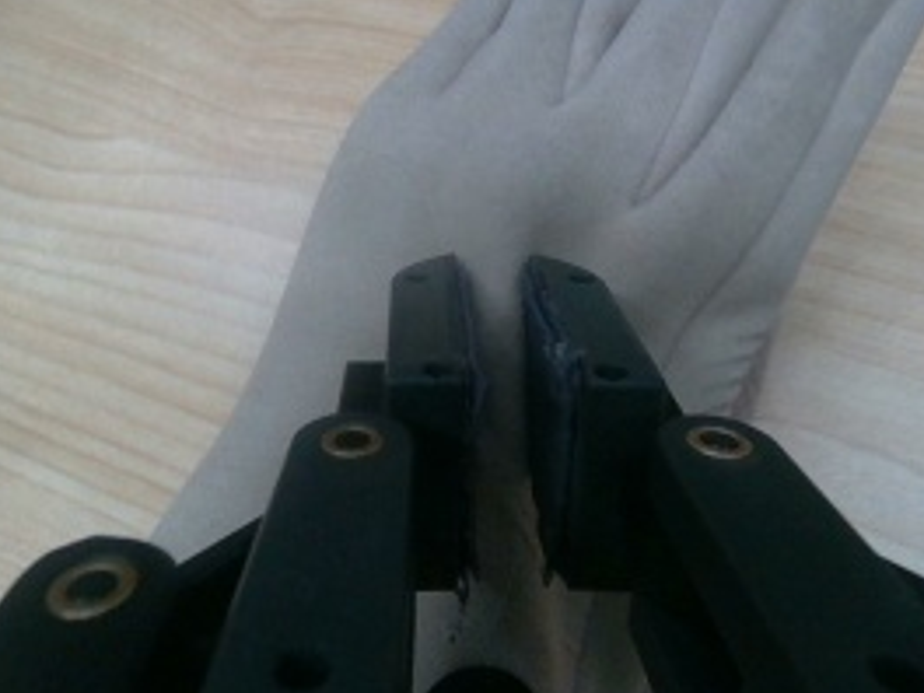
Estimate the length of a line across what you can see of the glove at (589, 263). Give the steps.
Actual size: about 7.0 cm
Endpoints: (336, 157), (765, 338)
Size in pixels = sqrt((765 - 336)^2 + (338 - 157)^2) = 466 px
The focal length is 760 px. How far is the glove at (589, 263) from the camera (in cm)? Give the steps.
Distance = focal length * actual size / size in pixels = 760 * 7.0 / 466 = 11.4 cm
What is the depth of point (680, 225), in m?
0.101
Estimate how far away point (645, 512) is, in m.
0.073
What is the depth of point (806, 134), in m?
0.109
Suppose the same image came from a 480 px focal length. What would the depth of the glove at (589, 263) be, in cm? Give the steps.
Distance = focal length * actual size / size in pixels = 480 * 7.0 / 466 = 7.2 cm
